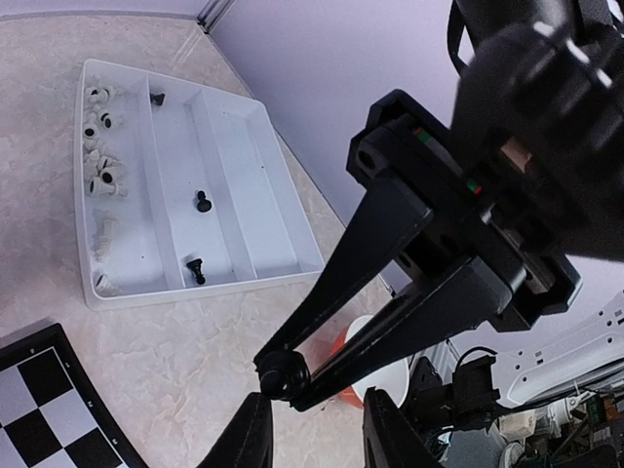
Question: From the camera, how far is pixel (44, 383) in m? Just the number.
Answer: 0.168

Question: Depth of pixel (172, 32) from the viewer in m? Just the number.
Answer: 0.466

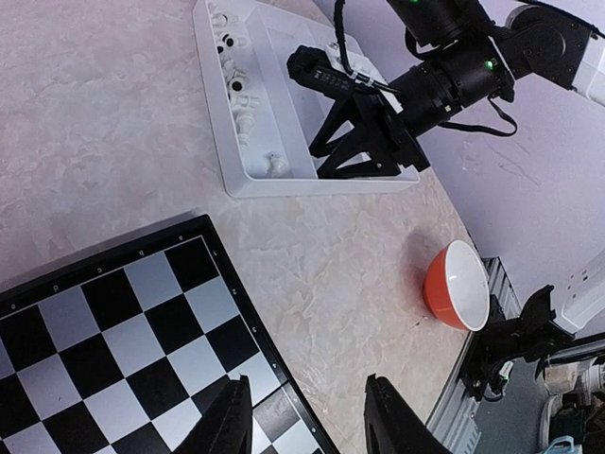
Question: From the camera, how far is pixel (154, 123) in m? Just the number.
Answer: 0.262

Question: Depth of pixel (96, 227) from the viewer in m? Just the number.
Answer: 0.207

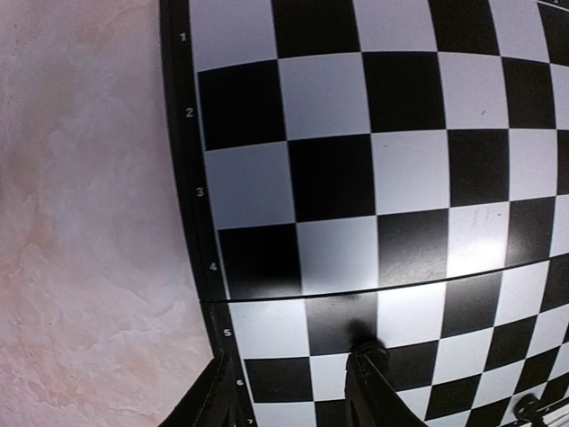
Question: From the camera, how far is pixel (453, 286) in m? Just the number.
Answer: 0.126

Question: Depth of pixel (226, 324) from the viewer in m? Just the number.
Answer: 0.136

